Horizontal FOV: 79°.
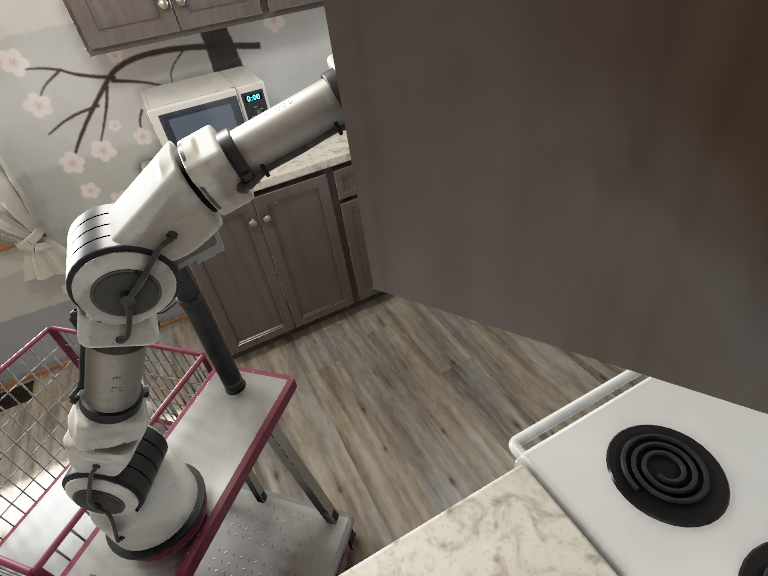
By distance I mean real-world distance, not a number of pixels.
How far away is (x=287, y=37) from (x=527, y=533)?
2230 millimetres

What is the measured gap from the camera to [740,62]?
185 millimetres

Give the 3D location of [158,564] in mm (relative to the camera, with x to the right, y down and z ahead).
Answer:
(-389, 476, 796)

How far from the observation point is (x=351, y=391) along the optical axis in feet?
6.950

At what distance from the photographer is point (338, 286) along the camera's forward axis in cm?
232.1

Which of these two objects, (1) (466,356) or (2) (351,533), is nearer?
(2) (351,533)

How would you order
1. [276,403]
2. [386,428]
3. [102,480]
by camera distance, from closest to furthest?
1. [102,480]
2. [276,403]
3. [386,428]

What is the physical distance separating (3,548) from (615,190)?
1.648m

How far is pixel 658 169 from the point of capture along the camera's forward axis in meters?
0.225

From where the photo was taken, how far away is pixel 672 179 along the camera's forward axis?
22.4cm

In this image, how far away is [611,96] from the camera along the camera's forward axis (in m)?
0.217

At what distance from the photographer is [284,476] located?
1832 millimetres

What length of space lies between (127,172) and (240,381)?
5.196 feet

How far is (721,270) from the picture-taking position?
0.237 metres

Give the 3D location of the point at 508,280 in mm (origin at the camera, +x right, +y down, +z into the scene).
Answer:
(85, -5, 317)

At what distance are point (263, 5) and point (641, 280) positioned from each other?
1.981 m

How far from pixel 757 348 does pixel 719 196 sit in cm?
9.4

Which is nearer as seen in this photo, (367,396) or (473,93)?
(473,93)

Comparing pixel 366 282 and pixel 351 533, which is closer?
pixel 351 533

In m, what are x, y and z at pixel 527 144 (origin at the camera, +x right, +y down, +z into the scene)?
(0.079, -0.079, 0.253)

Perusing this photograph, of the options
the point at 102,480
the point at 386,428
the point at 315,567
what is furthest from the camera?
the point at 386,428

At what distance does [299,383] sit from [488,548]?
157.8cm

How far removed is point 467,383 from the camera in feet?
6.803
